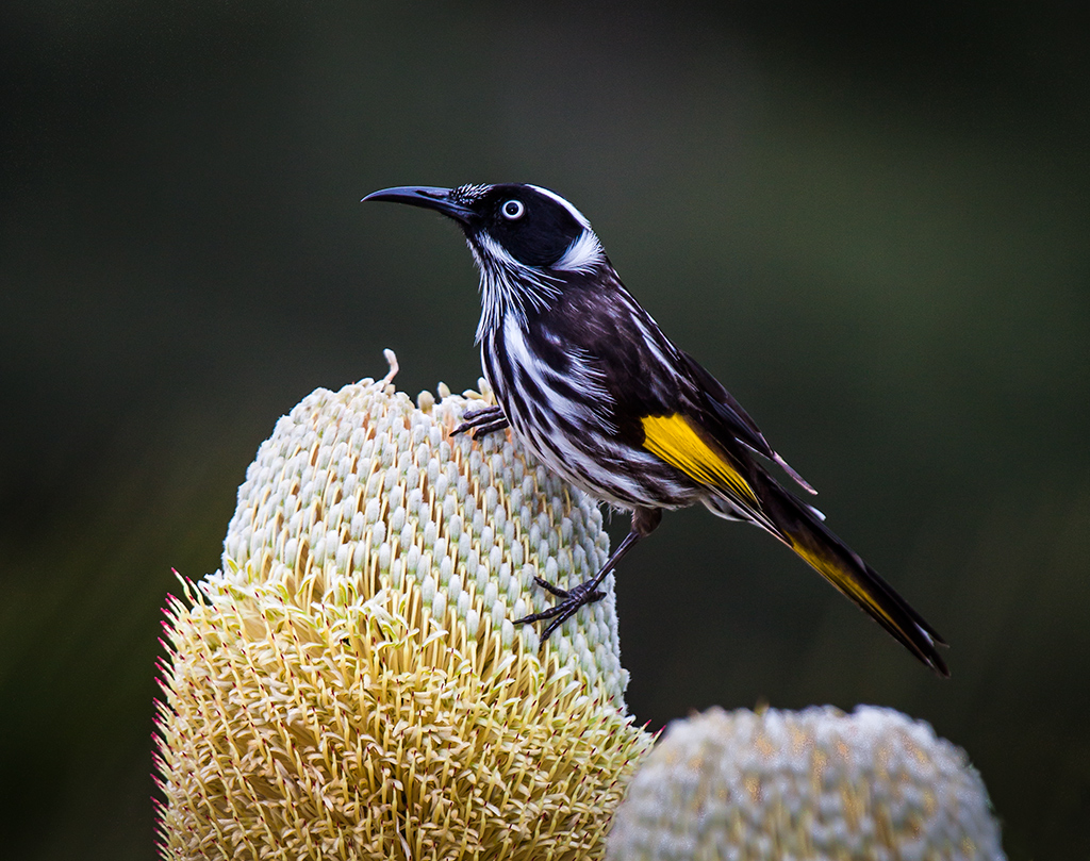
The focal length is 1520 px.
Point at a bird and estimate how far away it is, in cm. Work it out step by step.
Position in the image: (625, 401)
Edge pixels: (411, 187), (943, 676)
Size in the image = √((943 - 411)² + (676 - 187)²) = 723 px
True size ≈ 17.0 cm
Depth = focal length × true size / size in the image = 1520 × 17.0 / 723 = 35.7 cm
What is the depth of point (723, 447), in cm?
35.4
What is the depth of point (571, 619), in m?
0.31
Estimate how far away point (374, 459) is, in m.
0.31
